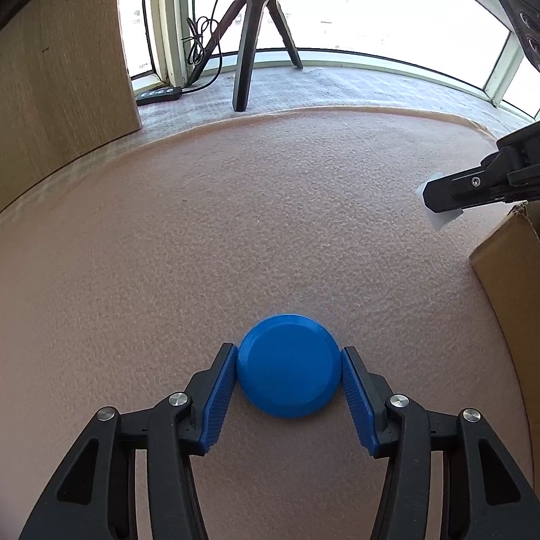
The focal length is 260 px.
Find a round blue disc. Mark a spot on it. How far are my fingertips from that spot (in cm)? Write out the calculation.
Where the fingertips would meet: at (288, 351), depth ≈ 13.1 cm
Round blue disc: at (288, 360), depth ≈ 10.5 cm
Forward = object depth − fingertip depth = 10.5 − 13.1 = -2.6 cm
Right of the fingertips ≈ 0.0 cm
Down from the fingertips ≈ -0.3 cm
Total distance = √(forward² + right² + down²) = √((-2.6)² + 0.0² + (-0.3)²) = 2.6 cm
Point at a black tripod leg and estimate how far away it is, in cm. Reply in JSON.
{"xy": [242, 74], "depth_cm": 19.9}
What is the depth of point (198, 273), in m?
0.148
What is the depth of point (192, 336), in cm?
13.3
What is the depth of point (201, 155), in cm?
19.1
